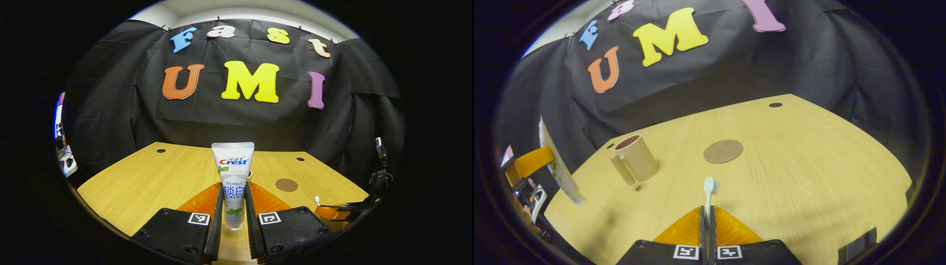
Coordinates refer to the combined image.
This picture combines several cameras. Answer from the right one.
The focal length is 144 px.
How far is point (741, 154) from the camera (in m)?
0.31
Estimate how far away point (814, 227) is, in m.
0.11
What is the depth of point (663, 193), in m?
0.26
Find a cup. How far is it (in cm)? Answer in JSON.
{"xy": [637, 157], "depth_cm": 28.1}
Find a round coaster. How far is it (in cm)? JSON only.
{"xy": [722, 151], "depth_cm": 33.7}
